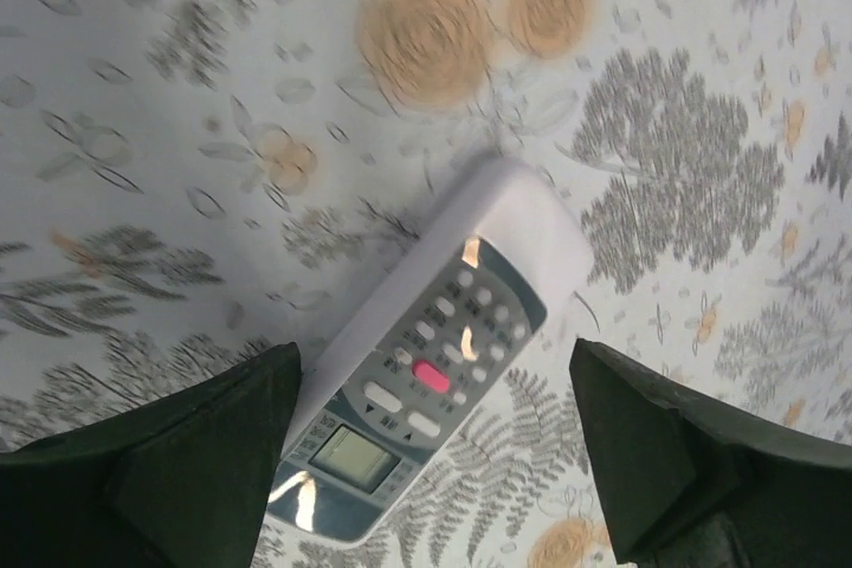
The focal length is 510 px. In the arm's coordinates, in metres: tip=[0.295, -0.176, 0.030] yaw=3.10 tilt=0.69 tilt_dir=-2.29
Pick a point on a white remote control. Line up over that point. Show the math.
White remote control: pixel (488, 277)
Spot straight below the gripper: (427, 348)
Gap right in the image: about 0.020 m
Gap up in the image: about 0.020 m
Image right, in the arm's axes = (cos(yaw), sin(yaw)) = (cos(3.10), sin(3.10)) = (-0.999, 0.042)
Image up, in the arm's axes = (-sin(yaw), cos(yaw)) = (-0.042, -0.999)
Move = gap right * image right + gap up * image up = 0.020 * (-0.999, 0.042) + 0.020 * (-0.042, -0.999) = (-0.021, -0.019) m
Target = tip + move = (0.295, -0.176) + (-0.021, -0.019) = (0.274, -0.195) m
Length of the move = sqrt((-0.021)^2 + (-0.019)^2) = 0.028 m
Lined up before the move (within 0.02 m)? 0.028 >= 0.02, so no
